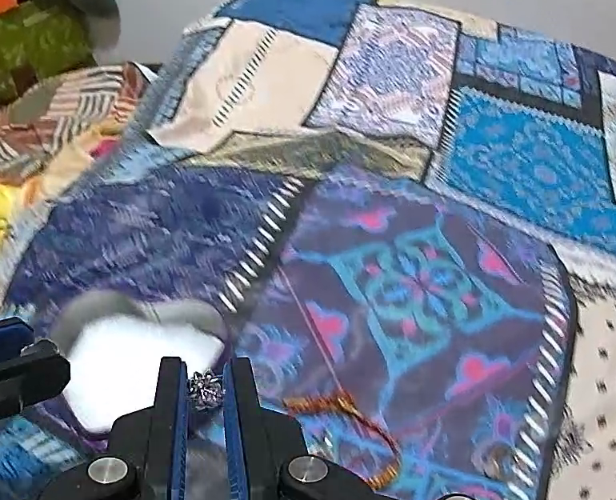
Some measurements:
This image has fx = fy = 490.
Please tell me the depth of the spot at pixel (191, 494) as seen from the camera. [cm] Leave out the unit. 21
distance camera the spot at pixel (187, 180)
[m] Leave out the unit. 0.38
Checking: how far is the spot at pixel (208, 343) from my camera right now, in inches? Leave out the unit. 10
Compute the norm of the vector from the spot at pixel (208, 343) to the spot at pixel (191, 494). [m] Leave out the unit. 0.08
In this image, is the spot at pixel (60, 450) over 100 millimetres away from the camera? yes
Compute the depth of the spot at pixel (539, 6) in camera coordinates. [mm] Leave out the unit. 1179
